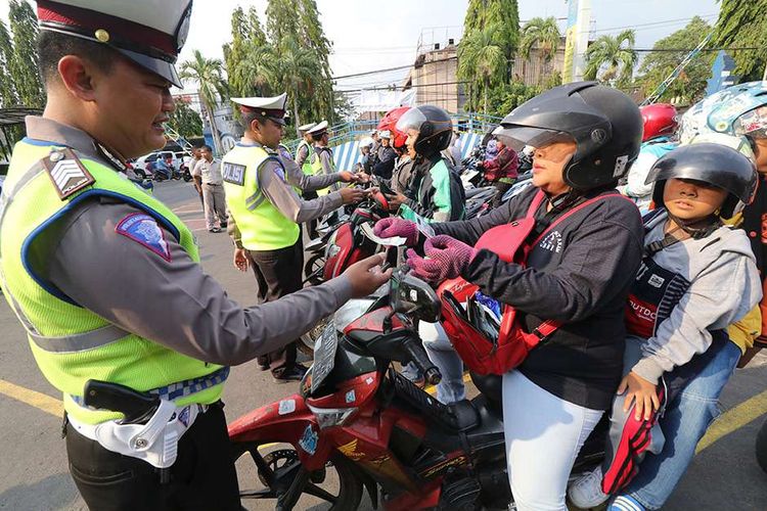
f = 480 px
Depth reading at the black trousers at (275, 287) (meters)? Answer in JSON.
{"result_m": 2.6}
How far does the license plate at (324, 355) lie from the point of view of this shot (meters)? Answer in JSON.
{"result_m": 1.4}
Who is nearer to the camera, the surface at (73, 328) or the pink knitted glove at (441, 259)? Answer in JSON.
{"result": "surface at (73, 328)"}
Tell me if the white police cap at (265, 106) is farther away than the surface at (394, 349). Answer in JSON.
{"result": true}
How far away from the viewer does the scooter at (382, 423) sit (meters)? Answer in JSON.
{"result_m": 1.5}
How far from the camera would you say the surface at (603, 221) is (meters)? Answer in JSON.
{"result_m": 1.2}
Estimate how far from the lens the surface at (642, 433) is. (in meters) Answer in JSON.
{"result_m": 1.4}
